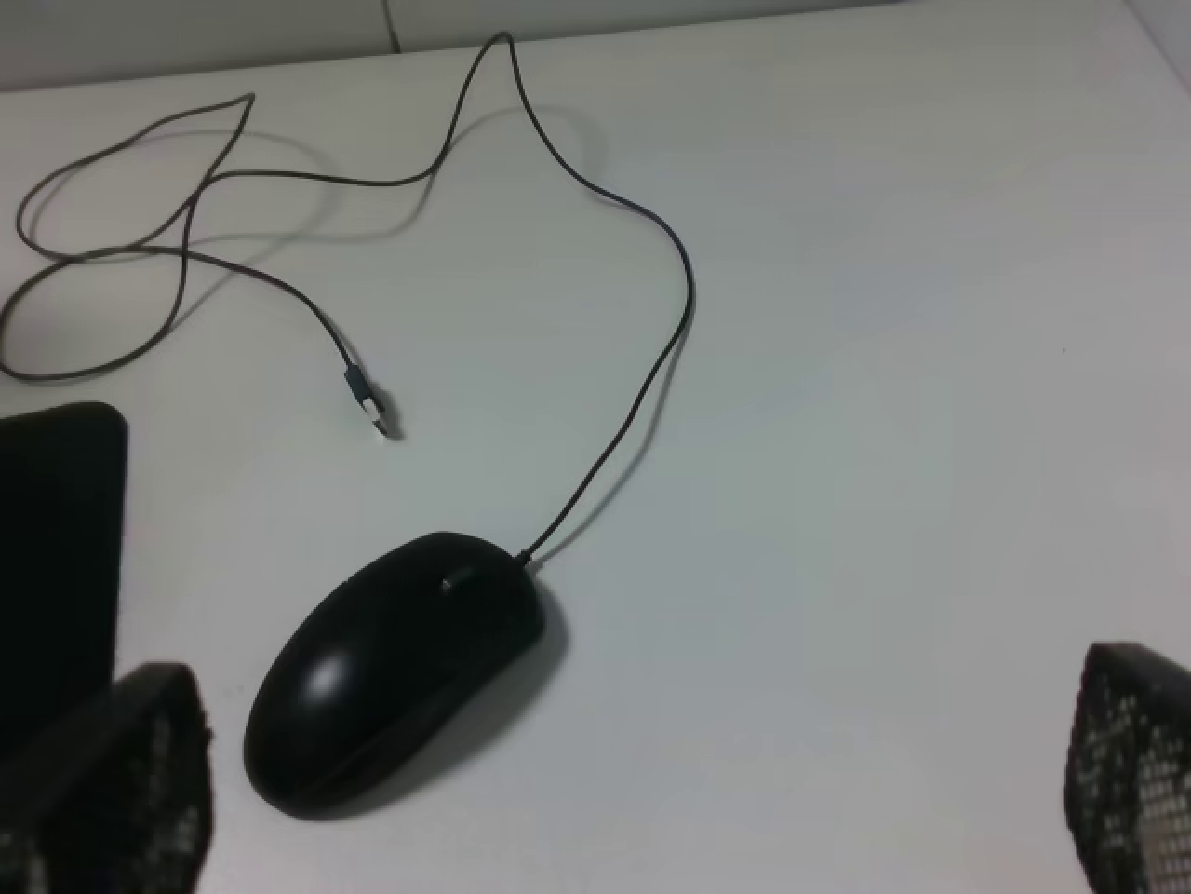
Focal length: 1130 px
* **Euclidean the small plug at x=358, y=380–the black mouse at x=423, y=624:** 0.14 m
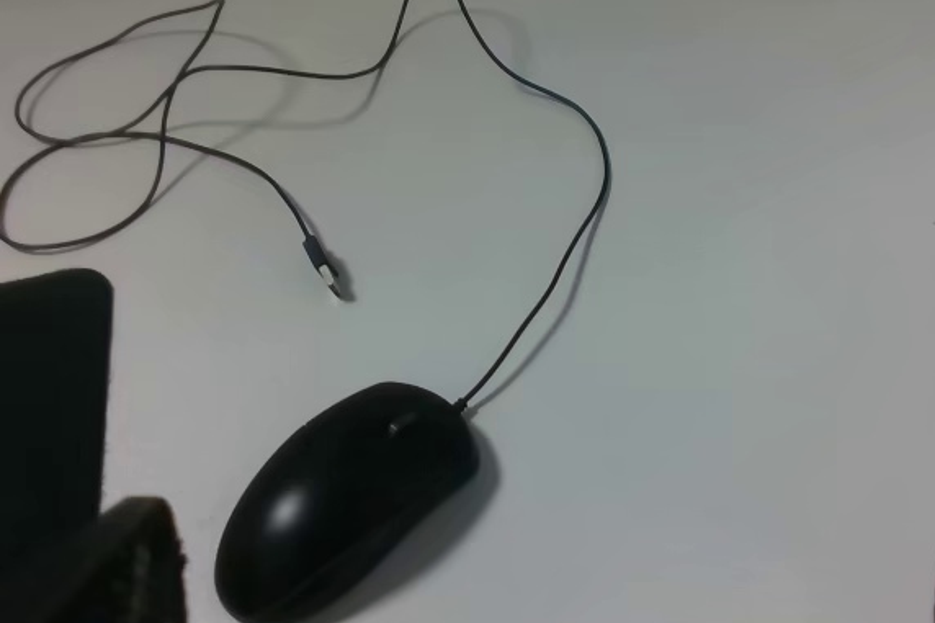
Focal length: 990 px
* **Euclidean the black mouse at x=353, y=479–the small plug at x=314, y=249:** 0.15 m
